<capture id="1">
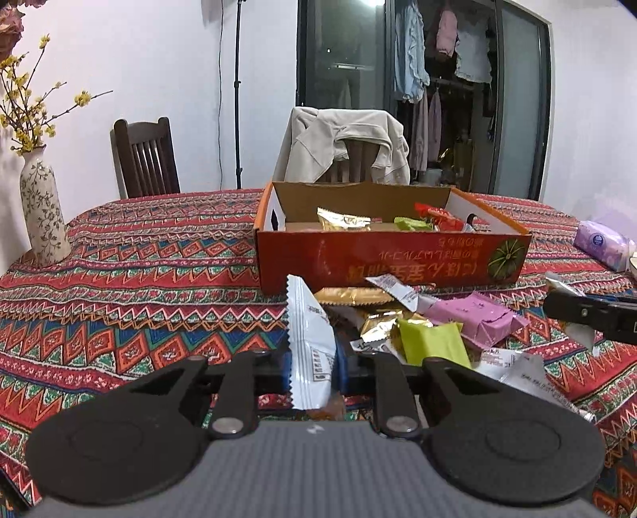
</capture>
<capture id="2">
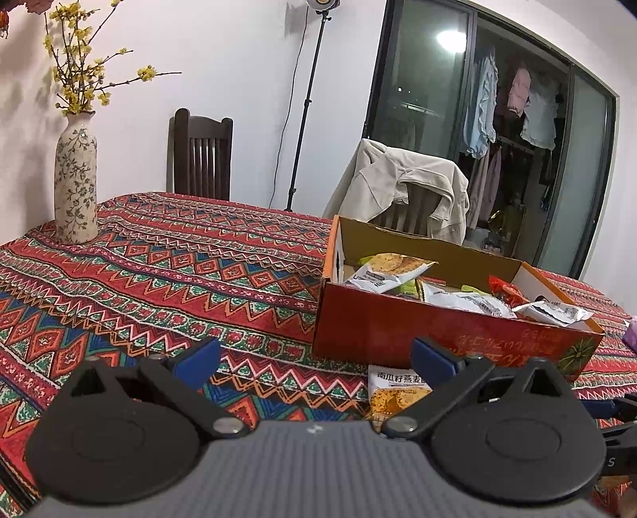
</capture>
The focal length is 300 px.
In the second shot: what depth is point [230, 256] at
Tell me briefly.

Along the camera's viewing axis, point [230, 256] is 40 centimeters out.

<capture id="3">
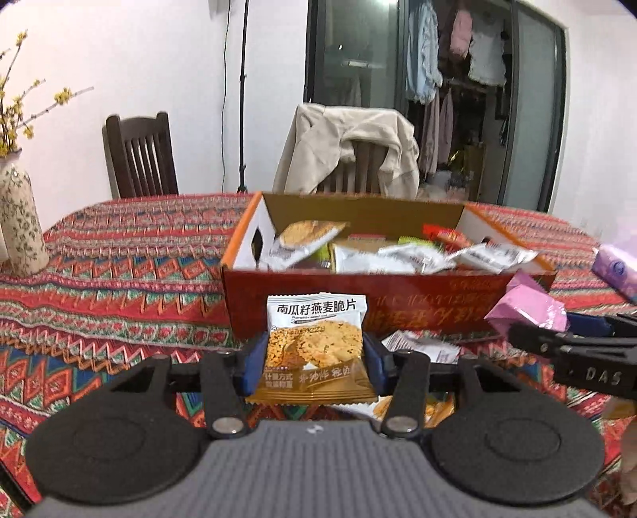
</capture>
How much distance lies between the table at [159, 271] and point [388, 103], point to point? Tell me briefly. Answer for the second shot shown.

From the table at [159, 271] to point [388, 103] it is 196 centimeters.

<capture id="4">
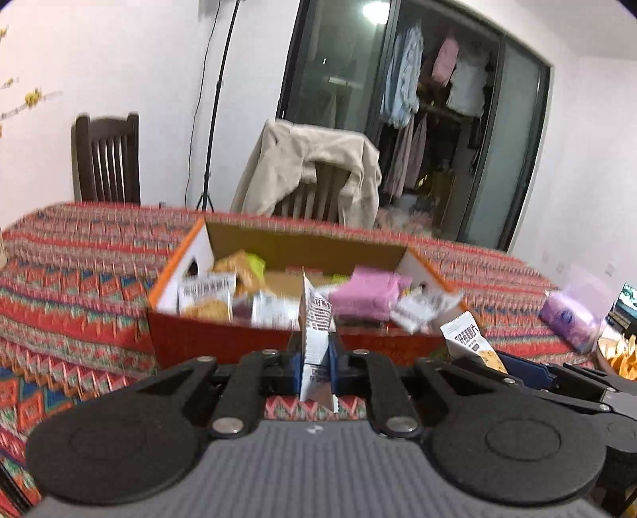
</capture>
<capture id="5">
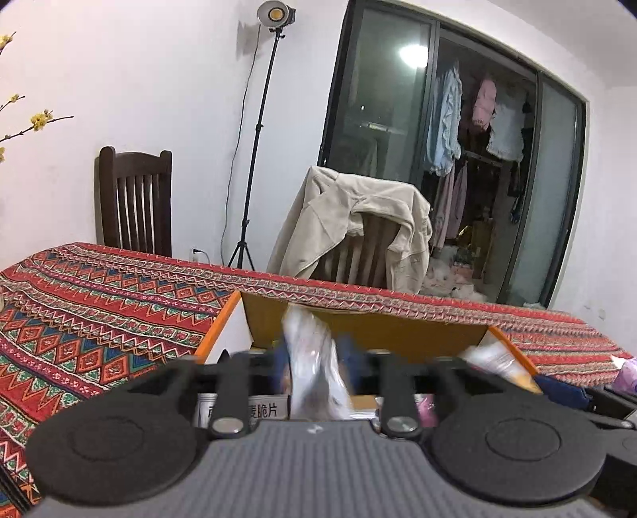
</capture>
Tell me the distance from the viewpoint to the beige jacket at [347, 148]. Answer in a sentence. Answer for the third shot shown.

The beige jacket at [347, 148] lies at roughly 114 centimeters from the camera.

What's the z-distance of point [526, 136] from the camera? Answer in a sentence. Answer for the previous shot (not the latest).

Seen from the camera, point [526, 136] lies at a depth of 205 centimeters.

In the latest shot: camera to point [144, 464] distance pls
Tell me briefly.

The range from the camera to point [144, 464] is 4 centimeters.

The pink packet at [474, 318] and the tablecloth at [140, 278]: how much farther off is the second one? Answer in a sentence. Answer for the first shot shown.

Measured from the camera, the tablecloth at [140, 278] sits behind the pink packet at [474, 318] by 10 centimeters.

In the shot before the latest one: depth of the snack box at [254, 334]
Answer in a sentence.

The camera's distance to the snack box at [254, 334] comes out to 23 centimeters.

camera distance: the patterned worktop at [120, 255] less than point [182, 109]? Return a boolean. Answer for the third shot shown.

true

